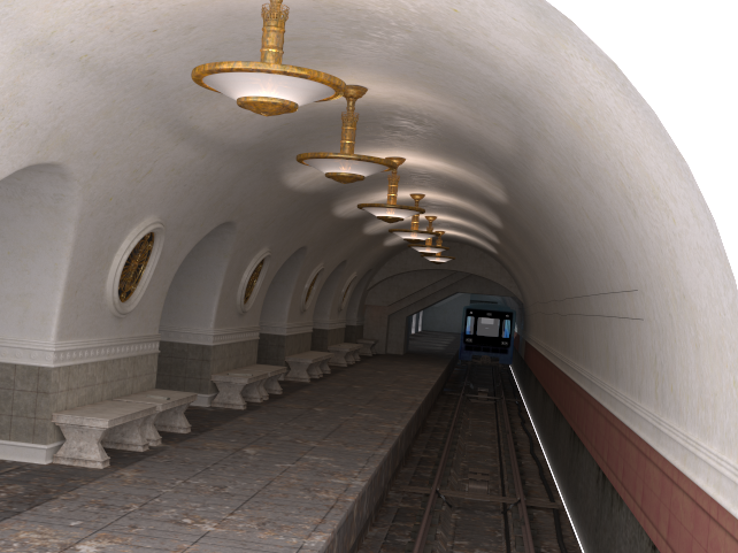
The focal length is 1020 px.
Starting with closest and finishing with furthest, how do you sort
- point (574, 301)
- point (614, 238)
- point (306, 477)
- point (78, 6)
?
1. point (78, 6)
2. point (614, 238)
3. point (306, 477)
4. point (574, 301)

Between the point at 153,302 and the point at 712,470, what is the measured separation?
27.6 ft

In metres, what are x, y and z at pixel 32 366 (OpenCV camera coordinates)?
(-3.37, 0.90, 10.04)

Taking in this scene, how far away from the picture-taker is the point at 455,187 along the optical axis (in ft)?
57.1

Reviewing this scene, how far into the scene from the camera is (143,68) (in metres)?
8.14

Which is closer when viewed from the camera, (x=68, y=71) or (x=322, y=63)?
(x=68, y=71)

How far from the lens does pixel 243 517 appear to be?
8.47 meters

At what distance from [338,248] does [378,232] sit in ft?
7.57

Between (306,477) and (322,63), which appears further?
(306,477)

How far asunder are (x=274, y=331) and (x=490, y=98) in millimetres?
13946

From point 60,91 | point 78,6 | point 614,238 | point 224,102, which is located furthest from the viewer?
point 224,102

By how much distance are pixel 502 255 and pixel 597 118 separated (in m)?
22.1

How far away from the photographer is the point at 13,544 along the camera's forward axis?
697cm

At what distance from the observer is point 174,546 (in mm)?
7334

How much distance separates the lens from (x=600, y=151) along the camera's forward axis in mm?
7017

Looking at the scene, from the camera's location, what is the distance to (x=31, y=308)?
10058 millimetres

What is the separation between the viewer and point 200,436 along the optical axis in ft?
42.0

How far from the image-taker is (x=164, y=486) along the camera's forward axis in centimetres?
944

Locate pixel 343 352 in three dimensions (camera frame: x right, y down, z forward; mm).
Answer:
(-713, 2083, 27929)

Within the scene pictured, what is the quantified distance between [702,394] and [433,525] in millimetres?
7813

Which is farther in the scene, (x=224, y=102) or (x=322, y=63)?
(x=224, y=102)

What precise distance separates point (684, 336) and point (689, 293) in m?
0.52

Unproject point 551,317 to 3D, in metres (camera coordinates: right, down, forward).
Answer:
(3.64, 0.83, 20.63)
